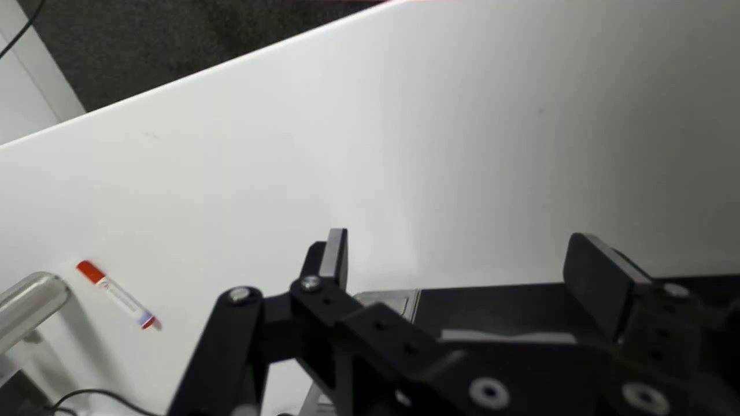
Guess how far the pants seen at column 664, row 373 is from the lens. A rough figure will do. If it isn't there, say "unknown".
unknown

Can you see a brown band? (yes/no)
No

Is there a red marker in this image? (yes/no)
Yes

